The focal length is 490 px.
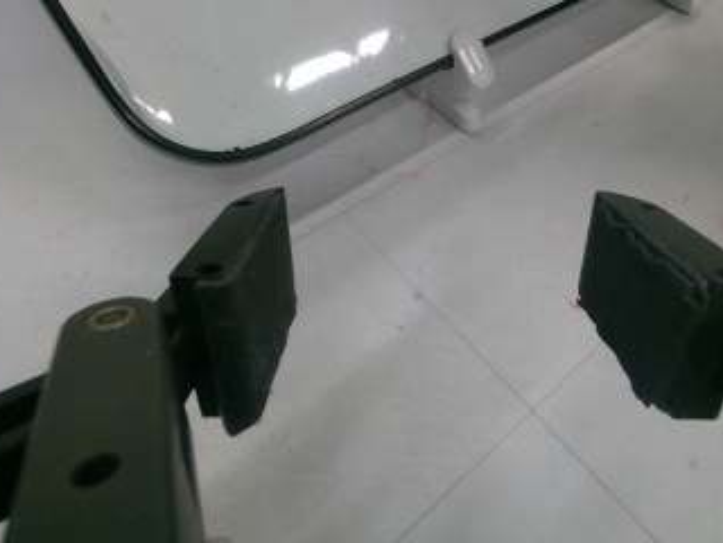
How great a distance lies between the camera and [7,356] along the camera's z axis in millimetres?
151

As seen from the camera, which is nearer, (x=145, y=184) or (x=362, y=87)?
(x=362, y=87)

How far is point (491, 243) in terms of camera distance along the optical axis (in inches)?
6.80

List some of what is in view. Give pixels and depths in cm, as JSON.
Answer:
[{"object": "whiteboard", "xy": [272, 55], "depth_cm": 15.3}, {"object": "small white clip", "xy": [468, 59], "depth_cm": 17.5}]

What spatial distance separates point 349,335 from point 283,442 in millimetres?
36

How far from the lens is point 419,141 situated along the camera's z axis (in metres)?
0.200

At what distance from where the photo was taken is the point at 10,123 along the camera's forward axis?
0.202 metres

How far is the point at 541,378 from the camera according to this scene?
145mm

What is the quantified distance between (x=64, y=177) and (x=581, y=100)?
21.4cm

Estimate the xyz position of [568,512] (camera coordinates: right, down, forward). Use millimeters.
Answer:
(55, 64, 125)

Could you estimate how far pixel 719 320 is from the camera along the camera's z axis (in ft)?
0.232

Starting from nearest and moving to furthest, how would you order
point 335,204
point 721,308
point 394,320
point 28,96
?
point 721,308 → point 394,320 → point 335,204 → point 28,96

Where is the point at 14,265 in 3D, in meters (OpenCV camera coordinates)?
(-0.110, -0.002, 0.167)

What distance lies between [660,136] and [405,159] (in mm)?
116

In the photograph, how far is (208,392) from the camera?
8.5 cm

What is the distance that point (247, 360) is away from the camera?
83 mm

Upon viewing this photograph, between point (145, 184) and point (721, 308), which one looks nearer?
point (721, 308)

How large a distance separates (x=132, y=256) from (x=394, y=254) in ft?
0.285
